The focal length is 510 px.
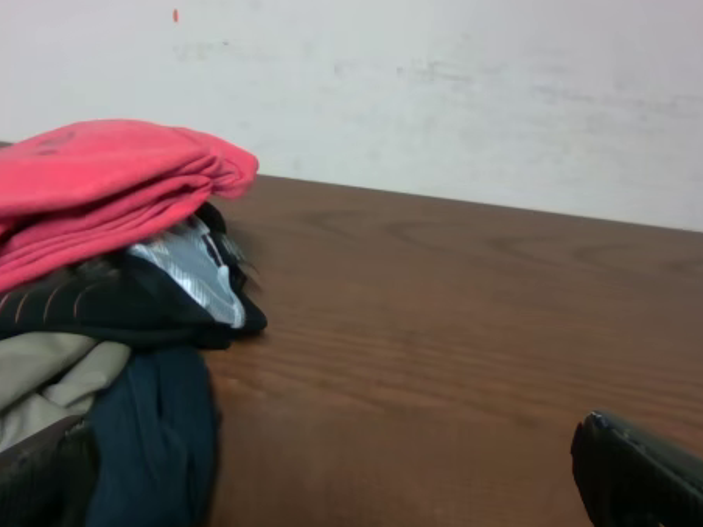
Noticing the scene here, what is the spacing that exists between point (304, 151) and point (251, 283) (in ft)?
0.74

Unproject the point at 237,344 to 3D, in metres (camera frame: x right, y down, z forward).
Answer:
(-0.080, 0.057, 0.352)

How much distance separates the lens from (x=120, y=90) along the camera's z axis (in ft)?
1.83

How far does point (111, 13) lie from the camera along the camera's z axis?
51.8cm

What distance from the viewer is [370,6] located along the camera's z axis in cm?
50.6

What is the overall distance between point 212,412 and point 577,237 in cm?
45.9

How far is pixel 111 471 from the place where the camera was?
21.7cm

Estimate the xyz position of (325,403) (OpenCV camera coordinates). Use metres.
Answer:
(-0.016, 0.088, 0.317)

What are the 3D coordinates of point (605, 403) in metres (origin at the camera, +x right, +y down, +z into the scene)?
(0.175, 0.097, 0.351)

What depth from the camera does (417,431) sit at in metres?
0.31

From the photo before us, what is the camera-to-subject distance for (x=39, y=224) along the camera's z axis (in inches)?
10.33

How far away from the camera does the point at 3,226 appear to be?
0.25 meters

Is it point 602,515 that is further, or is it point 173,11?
point 173,11

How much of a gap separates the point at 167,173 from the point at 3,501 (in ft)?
0.79

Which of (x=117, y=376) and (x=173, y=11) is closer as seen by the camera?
(x=117, y=376)

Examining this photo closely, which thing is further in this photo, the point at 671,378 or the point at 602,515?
the point at 671,378

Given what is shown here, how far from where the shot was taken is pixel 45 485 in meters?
0.08

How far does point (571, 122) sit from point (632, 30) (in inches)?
3.99

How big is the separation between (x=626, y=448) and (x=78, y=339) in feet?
0.82

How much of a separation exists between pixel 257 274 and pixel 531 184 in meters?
0.35

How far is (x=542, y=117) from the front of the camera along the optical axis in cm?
55.7

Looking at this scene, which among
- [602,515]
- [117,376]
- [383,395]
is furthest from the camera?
[383,395]

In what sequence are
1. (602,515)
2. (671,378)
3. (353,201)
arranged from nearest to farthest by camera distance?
(602,515) < (671,378) < (353,201)
